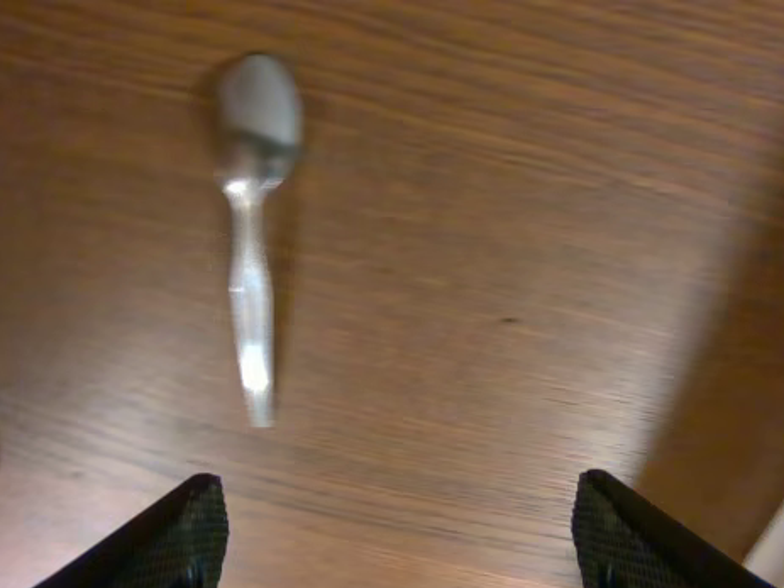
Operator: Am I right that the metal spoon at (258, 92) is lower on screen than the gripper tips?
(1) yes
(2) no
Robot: 2
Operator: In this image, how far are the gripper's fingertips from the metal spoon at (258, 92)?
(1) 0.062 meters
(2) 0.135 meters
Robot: 2
